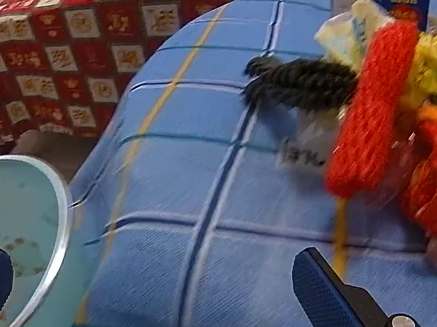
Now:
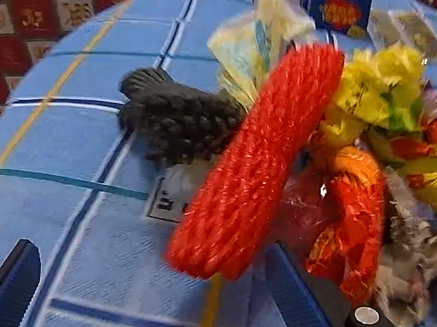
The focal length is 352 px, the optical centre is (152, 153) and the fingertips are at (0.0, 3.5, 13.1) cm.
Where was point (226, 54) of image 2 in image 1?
[331, 44]
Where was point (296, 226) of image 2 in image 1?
[396, 166]
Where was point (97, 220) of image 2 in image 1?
[242, 168]
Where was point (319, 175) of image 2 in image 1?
[404, 129]
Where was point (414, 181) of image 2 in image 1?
out of view
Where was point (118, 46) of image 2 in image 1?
[225, 42]
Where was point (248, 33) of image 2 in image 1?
[345, 28]
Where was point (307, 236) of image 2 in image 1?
[404, 173]
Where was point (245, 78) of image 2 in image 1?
[347, 61]
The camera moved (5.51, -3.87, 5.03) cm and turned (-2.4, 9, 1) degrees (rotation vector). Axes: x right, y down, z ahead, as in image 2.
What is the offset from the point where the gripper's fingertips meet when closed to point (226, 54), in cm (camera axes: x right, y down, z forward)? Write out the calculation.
In image 1: (331, 44)
Lens distortion: too large to triangulate
Estimated depth ≈ 20.5 cm
Right of the camera ≈ 4.5 cm
Down from the camera ≈ -6.0 cm
From the fingertips = (right, down, depth) - fingertips = (4.5, -6.0, 20.5) - (0.0, 3.5, 13.1) = (4.5, -9.5, 7.4) cm
Between the fingers? no
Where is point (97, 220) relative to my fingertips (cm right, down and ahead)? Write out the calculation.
In image 1: (242, 168)
Lens distortion: small
Without the rotation = (242, 168) rotated by (2.4, -9, -1) degrees = (185, 152)
Shift in x = 185 - 97 = 88 px
Pixels from centre = 185 - 152 = 33 px
Depth = (focal length × move right - pixels from centre × move ahead) / shift = (352 × 5.51 - 33 × 5.03) / 88 = (1939.52 - 165.99) / 88 = 1773.53 / 88 = 20.2 cm
Right of the camera = (x - centre x) × depth / focal length = (97 - 152) × 20.2 / 352 = -3.2 cm
Down from the camera = (y - centre y) × depth / focal length = (220 - 153) × 20.2 / 352 = 3.8 cm
From the fingertips = (right, down, depth) - fingertips = (-3.2, 3.8, 20.2) - (0.0, 3.5, 13.1) = (-3.2, 0.3, 7.1) cm
Between the fingers? no
